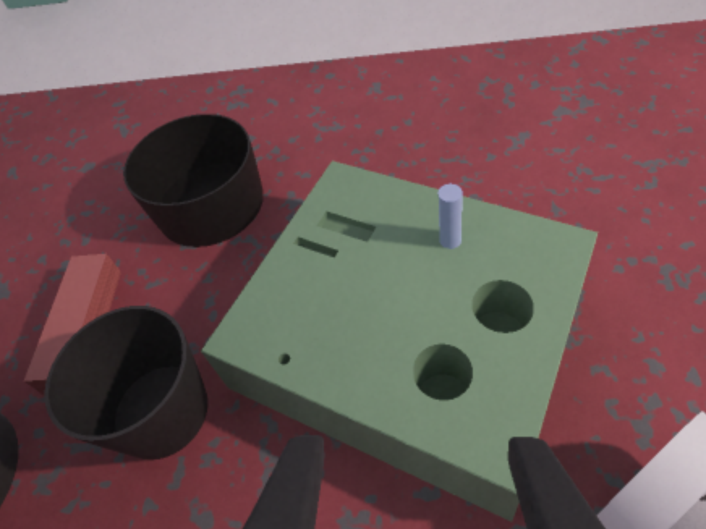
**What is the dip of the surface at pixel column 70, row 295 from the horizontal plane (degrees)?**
0

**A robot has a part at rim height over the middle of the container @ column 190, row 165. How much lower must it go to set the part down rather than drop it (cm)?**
3.9

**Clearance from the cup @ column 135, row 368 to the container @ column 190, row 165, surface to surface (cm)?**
6.5

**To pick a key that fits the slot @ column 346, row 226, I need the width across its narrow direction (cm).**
1.0

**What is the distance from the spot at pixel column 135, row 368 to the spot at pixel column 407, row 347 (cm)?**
13.4

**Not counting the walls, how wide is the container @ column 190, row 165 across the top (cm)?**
7.0

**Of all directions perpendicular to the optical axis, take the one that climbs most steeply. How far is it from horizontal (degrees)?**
35

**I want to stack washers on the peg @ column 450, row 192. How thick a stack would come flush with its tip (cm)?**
3.3

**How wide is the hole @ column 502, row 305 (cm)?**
2.5

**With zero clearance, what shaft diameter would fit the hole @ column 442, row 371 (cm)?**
2.3

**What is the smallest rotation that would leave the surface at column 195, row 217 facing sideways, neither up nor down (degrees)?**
4

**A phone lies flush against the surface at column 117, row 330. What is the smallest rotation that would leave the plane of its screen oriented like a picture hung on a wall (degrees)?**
8

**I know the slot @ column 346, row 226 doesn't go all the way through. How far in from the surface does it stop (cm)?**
0.5

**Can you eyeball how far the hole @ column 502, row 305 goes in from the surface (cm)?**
2.8

